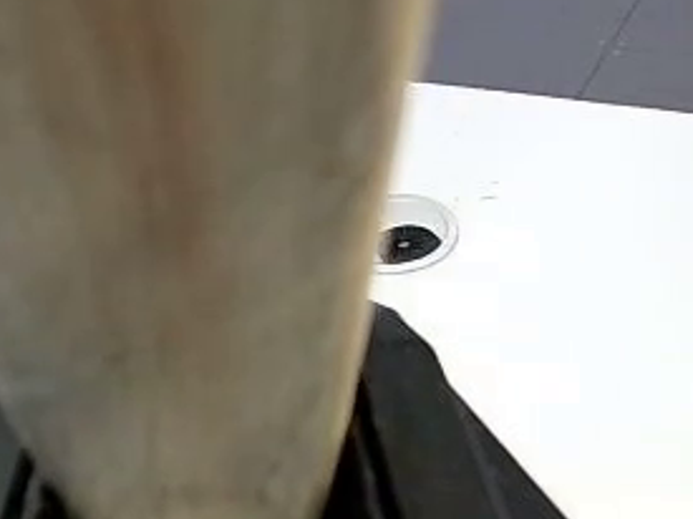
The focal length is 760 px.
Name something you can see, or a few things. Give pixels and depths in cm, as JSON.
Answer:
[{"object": "leg", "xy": [167, 76], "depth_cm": 3.9}]

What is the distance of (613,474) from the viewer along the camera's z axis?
0.26 metres

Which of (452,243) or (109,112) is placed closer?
(109,112)

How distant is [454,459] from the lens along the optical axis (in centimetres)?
6.6

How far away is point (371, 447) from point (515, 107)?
0.39m

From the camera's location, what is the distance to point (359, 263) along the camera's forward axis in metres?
0.05

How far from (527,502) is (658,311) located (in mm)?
266

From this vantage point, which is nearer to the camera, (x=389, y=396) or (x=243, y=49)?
(x=243, y=49)

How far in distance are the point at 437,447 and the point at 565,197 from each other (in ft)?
1.04

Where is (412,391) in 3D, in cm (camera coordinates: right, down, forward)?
(0.6, 1.2, 7.0)

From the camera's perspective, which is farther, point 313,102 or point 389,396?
point 389,396

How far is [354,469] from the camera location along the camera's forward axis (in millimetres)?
66

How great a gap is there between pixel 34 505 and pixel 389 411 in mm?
31

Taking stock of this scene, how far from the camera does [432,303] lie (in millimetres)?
322

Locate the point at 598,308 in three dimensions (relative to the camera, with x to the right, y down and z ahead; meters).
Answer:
(0.094, 0.019, 0.315)

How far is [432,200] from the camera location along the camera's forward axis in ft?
1.22

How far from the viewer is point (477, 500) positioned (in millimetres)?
63

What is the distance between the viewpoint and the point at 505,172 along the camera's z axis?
384 mm
